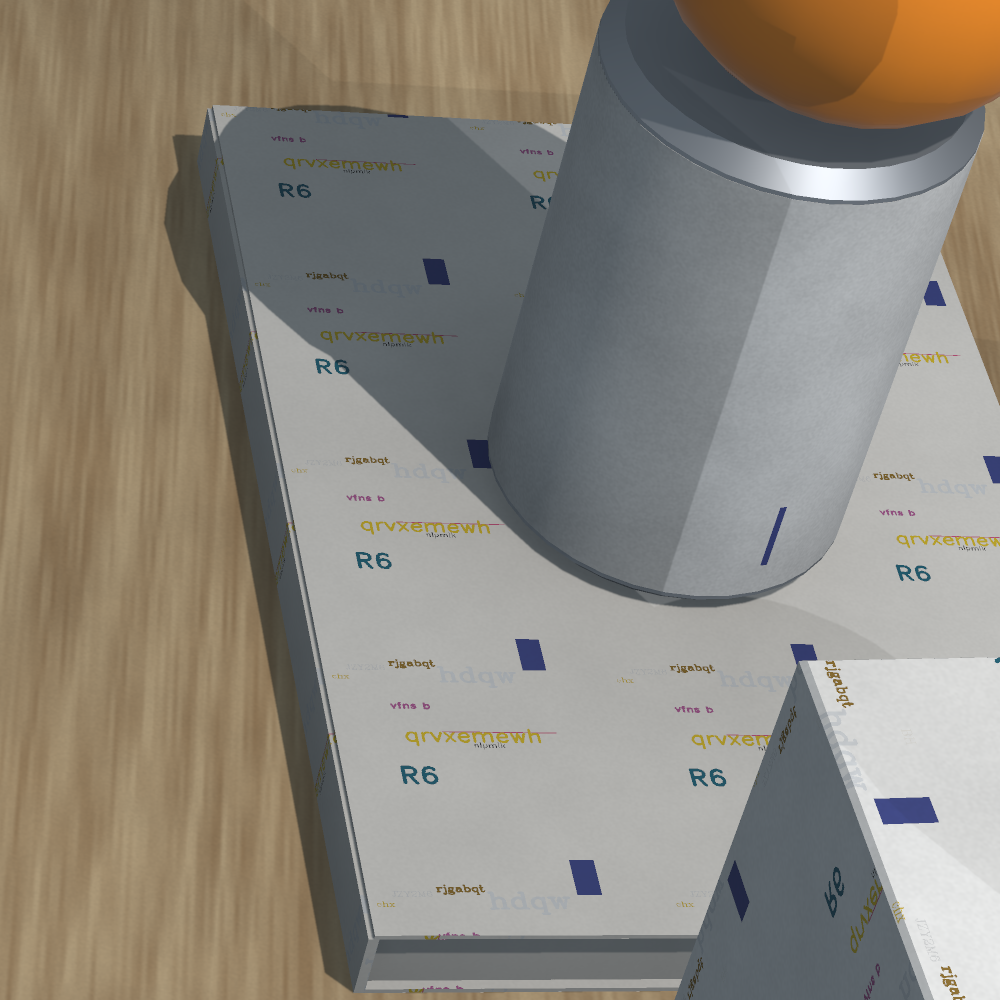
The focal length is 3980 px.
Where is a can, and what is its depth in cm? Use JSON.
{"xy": [712, 317], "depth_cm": 73.2}
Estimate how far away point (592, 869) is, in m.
0.728
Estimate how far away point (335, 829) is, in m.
0.733
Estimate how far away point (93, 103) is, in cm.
88.7
